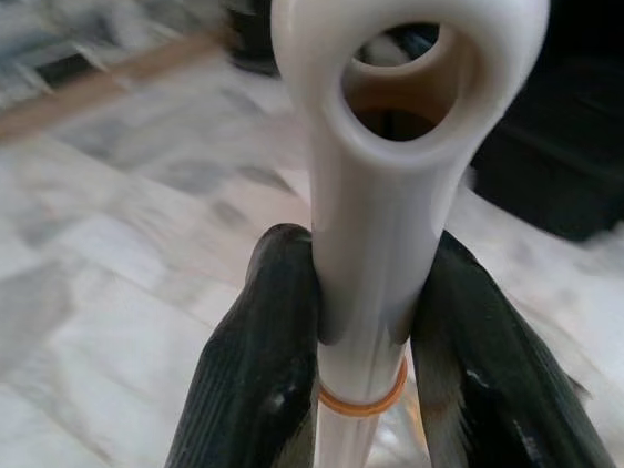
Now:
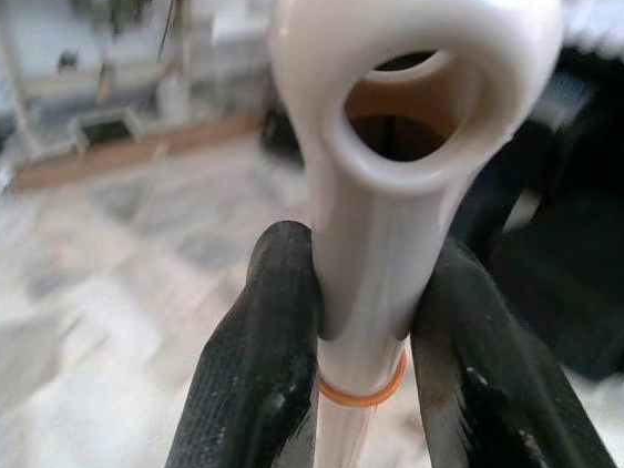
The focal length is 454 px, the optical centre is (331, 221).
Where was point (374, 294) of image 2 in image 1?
moved
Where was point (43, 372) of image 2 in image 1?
[58, 313]
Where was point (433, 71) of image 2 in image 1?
moved
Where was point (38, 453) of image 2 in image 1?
[71, 383]
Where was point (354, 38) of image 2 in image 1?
moved
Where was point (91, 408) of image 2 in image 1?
[111, 338]
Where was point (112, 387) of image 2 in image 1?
[126, 317]
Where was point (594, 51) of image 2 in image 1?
out of view
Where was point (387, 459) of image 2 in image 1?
hidden
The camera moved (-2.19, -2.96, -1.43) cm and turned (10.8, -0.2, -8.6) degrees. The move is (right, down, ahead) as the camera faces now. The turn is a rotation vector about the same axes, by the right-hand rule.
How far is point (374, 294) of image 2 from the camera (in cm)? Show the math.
Same point in image 1: it moved, so can't triangulate
Depth by eye ≈ 7.5 cm
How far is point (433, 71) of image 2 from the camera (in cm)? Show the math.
Same point in image 1: it moved, so can't triangulate
Depth by eye ≈ 6.8 cm
